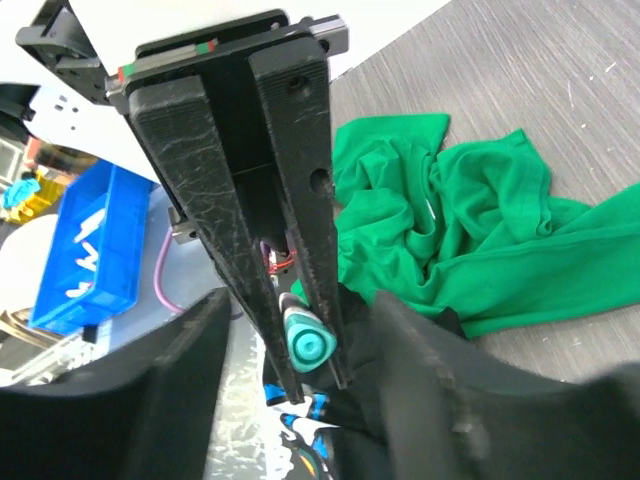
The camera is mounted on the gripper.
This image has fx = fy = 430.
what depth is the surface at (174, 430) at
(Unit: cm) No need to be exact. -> 10 cm.
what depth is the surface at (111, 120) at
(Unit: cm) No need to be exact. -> 41 cm.
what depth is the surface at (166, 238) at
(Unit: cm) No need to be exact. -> 69 cm.
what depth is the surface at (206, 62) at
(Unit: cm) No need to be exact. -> 13 cm.
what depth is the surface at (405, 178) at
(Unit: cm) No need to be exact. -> 49 cm.
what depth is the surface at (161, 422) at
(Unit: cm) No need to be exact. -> 9 cm.
